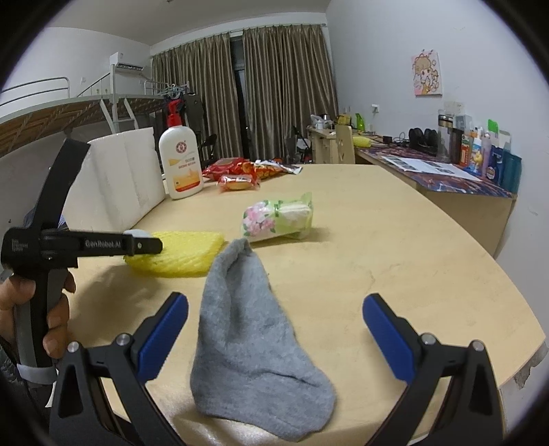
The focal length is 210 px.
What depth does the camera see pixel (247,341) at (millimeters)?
117
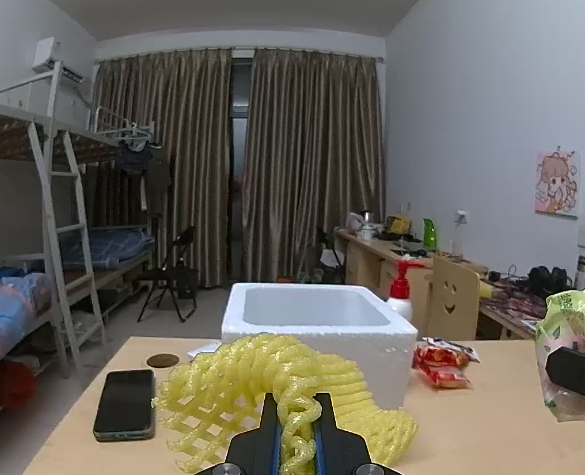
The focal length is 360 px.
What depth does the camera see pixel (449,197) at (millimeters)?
2368
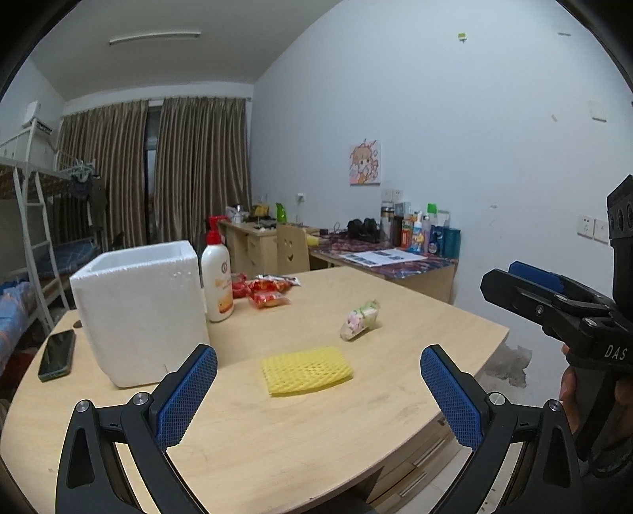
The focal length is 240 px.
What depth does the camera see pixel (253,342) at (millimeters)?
381
